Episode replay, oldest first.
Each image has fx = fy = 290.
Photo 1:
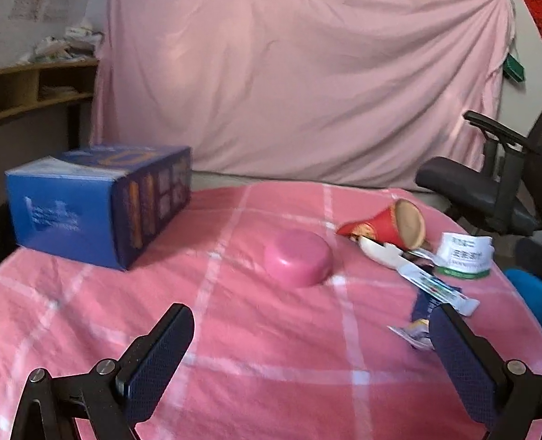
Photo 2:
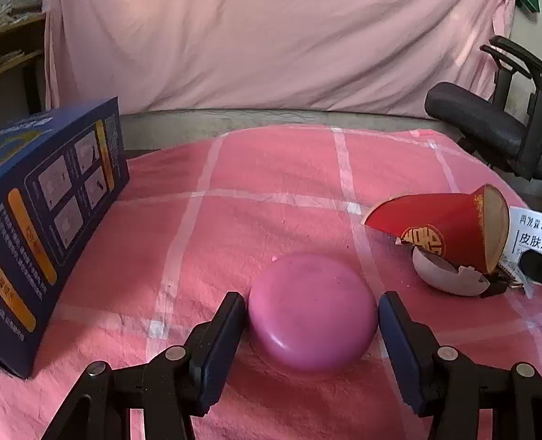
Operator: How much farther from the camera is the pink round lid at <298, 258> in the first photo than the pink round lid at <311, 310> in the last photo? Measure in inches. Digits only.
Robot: 4.7
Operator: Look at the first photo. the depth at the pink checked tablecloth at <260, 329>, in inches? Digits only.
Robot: 7.0
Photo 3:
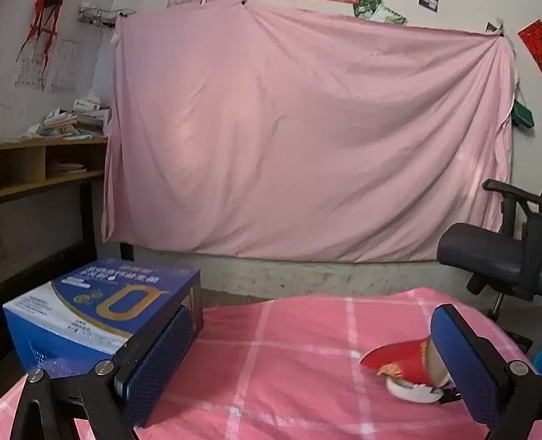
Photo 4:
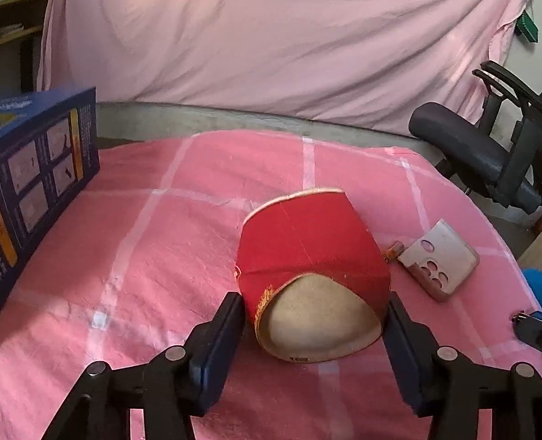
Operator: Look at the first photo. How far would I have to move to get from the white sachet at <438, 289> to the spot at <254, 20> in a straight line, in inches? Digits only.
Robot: 46.1
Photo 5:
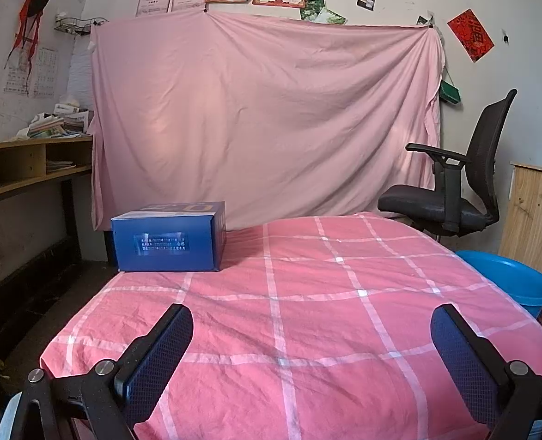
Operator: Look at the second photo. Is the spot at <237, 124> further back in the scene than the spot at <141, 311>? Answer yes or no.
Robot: Yes.
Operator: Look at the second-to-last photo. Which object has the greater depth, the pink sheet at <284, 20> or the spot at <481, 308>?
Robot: pink sheet at <284, 20>
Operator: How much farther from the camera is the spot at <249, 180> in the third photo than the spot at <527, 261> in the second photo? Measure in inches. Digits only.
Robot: 40.0
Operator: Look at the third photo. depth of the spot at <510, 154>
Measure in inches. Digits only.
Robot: 35.4
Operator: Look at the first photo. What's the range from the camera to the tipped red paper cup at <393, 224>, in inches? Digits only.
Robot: 9.7
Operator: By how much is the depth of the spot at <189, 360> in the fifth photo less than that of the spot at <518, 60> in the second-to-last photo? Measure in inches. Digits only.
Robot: 21.3
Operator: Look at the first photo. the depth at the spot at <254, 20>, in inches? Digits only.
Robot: 37.3
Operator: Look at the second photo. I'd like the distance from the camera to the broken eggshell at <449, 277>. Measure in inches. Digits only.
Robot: 5.0
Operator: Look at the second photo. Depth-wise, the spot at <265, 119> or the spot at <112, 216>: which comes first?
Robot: spot at <112, 216>
